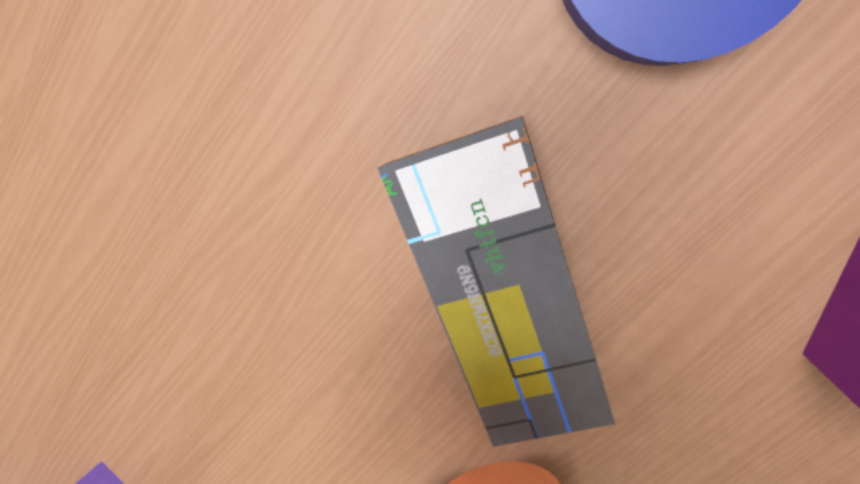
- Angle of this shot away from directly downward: 19 deg
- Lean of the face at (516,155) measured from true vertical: 81 deg
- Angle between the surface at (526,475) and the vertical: 0 deg
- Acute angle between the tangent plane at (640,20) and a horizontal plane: 0 deg
